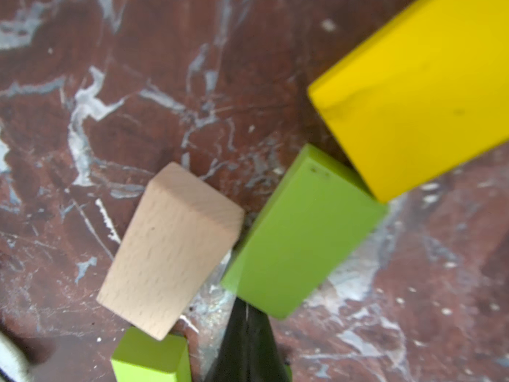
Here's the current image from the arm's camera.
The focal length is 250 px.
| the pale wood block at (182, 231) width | 2.8 centimeters |
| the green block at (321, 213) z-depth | 6.4 centimeters |
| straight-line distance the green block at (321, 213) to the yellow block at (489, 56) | 4.3 centimeters |
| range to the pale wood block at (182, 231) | 7.2 centimeters |
